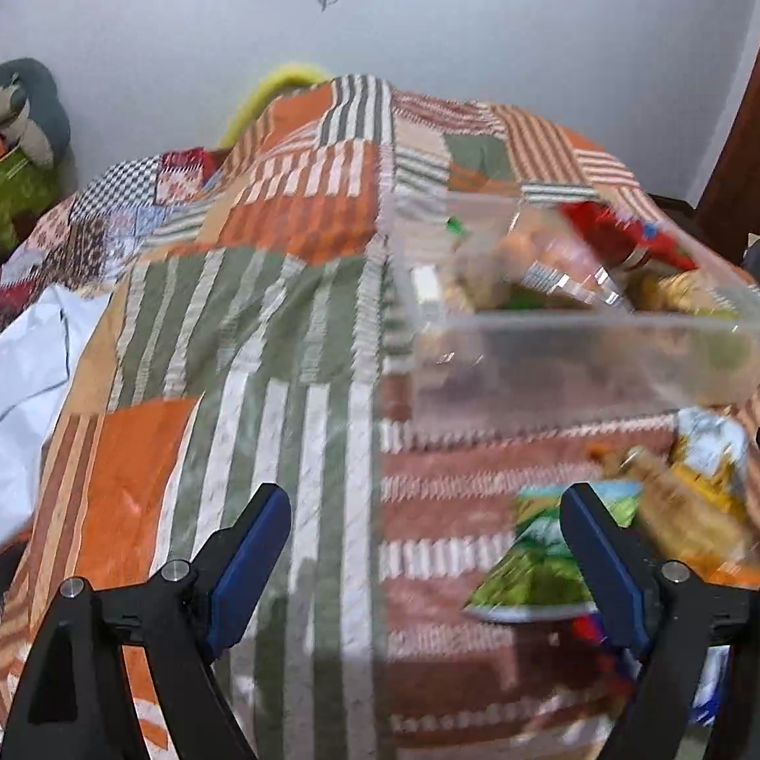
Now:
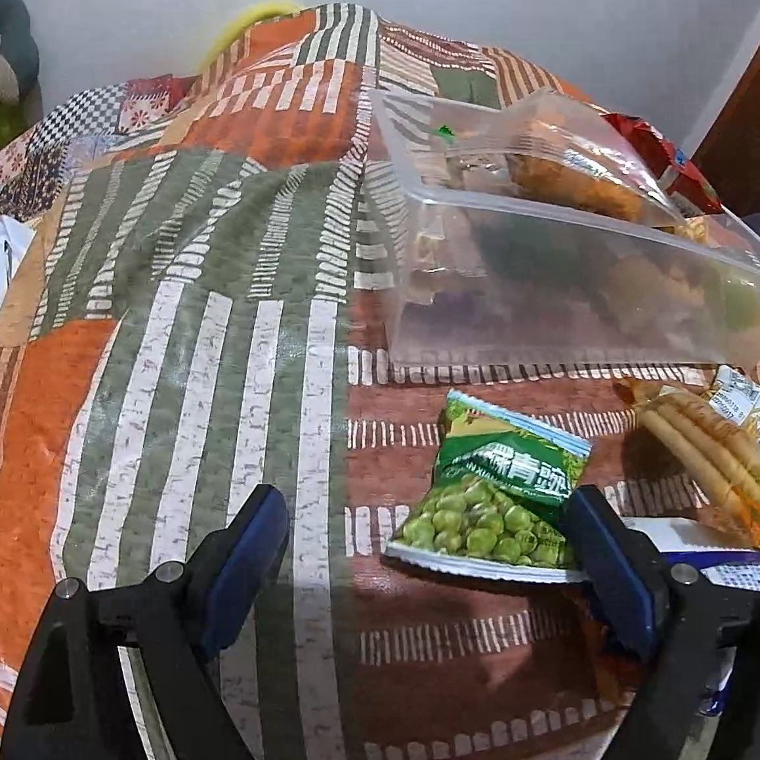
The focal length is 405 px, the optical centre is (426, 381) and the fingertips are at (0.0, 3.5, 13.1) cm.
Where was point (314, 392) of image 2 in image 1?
[355, 457]
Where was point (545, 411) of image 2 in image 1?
[537, 467]
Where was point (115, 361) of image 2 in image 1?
[197, 436]
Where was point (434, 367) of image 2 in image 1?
[449, 434]
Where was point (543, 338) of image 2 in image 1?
[539, 405]
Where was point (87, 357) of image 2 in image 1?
[169, 430]
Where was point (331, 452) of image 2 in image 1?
[370, 503]
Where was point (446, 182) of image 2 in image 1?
[452, 282]
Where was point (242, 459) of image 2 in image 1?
[302, 510]
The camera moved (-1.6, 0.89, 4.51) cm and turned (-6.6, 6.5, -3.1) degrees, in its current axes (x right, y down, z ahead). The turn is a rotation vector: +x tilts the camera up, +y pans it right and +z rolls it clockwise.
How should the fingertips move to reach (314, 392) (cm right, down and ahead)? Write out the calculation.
Same point in image 1: (355, 457)
Lens distortion: too large to triangulate
Estimated depth: about 15.1 cm
Right of the camera = (x - centre x) * depth / focal length = (314 - 426) * 15.1 / 405 = -4.2 cm
Down from the camera = (y - centre y) * depth / focal length = (392 - 381) * 15.1 / 405 = 0.4 cm
Offset = (right, down, depth) - fingertips = (-4.2, 0.4, 15.1) - (0.0, 3.5, 13.1) = (-4.2, -3.1, 2.0) cm
Between the fingers? no
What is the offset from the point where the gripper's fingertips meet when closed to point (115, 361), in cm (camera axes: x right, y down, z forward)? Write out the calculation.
Same point in image 1: (197, 436)
Lens distortion: too large to triangulate
Estimated depth: about 12.4 cm
Right of the camera: about -12.2 cm
Down from the camera: about -0.8 cm
Offset = (right, down, depth) - fingertips = (-12.2, -0.8, 12.4) - (0.0, 3.5, 13.1) = (-12.2, -4.3, -0.7) cm
Between the fingers? no
